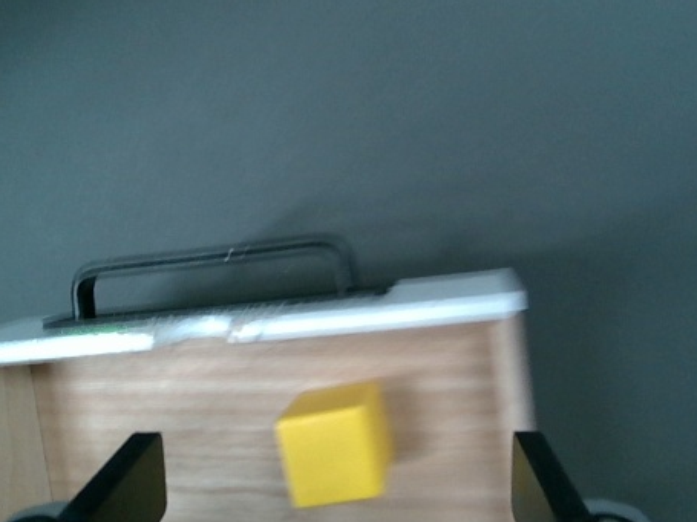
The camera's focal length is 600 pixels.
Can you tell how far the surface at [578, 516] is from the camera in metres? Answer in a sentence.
Looking through the camera, the surface at [578, 516] is about 0.112 meters away.
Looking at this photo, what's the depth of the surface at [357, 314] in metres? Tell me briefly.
The surface at [357, 314] sits 0.327 meters from the camera.
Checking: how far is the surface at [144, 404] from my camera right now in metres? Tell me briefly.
The camera depth at the surface at [144, 404] is 0.427 meters.
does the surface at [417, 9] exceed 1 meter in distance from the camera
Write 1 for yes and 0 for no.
0
